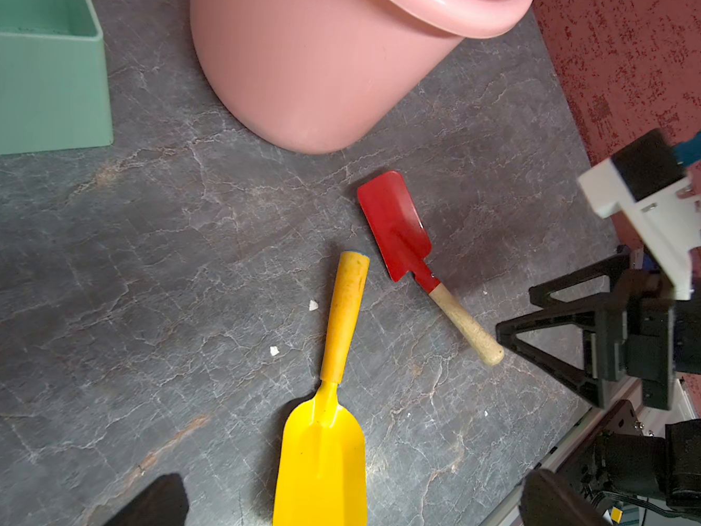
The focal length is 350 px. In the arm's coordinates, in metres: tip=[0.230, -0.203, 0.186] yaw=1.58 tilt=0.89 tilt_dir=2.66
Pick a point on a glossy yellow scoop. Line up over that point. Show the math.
Glossy yellow scoop: at (321, 510)
Going straight down, the gripper lands at: (224, 436)
Gap right in the picture ≈ 0.068 m
Gap up in the picture ≈ -0.048 m
Picture right, in the arm's axes = (cos(yaw), sin(yaw)) = (cos(1.58), sin(1.58)) = (-0.009, 1.000)
Picture up, in the arm's axes = (-sin(yaw), cos(yaw)) = (-1.000, -0.009)
Move = gap right * picture right + gap up * picture up = 0.068 * (-0.009, 1.000) + (-0.048) * (-1.000, -0.009) = (0.047, 0.068) m
Goal = tip + move = (0.230, -0.203) + (0.047, 0.068) = (0.277, -0.135) m
Length of the move = sqrt(0.047^2 + 0.068^2) = 0.083 m
Lined up before the move (within 0.02 m)? 0.083 >= 0.02, so no
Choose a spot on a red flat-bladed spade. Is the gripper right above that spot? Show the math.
Red flat-bladed spade: at (384, 196)
Going straight down, the gripper lands at: (224, 436)
Gap right in the picture ≈ 0.129 m
Gap up in the picture ≈ 0.204 m
Picture right, in the arm's axes = (cos(yaw), sin(yaw)) = (cos(1.58), sin(1.58)) = (-0.009, 1.000)
Picture up, in the arm's axes = (-sin(yaw), cos(yaw)) = (-1.000, -0.009)
Move = gap right * picture right + gap up * picture up = 0.129 * (-0.009, 1.000) + 0.204 * (-1.000, -0.009) = (-0.205, 0.127) m
Goal = tip + move = (0.230, -0.203) + (-0.205, 0.127) = (0.025, -0.076) m
Length of the move = sqrt((-0.205)^2 + 0.127^2) = 0.241 m
Lined up (within 0.02 m)? 0.241 >= 0.02, so no
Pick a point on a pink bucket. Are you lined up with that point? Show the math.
Pink bucket: at (314, 50)
Going straight down, the gripper lands at: (224, 436)
Gap right in the picture ≈ 0.008 m
Gap up in the picture ≈ 0.205 m
Picture right, in the arm's axes = (cos(yaw), sin(yaw)) = (cos(1.58), sin(1.58)) = (-0.009, 1.000)
Picture up, in the arm's axes = (-sin(yaw), cos(yaw)) = (-1.000, -0.009)
Move = gap right * picture right + gap up * picture up = 0.008 * (-0.009, 1.000) + 0.205 * (-1.000, -0.009) = (-0.205, 0.006) m
Goal = tip + move = (0.230, -0.203) + (-0.205, 0.006) = (0.025, -0.197) m
Length of the move = sqrt((-0.205)^2 + 0.006^2) = 0.205 m
Lined up (within 0.02 m)? 0.205 >= 0.02, so no
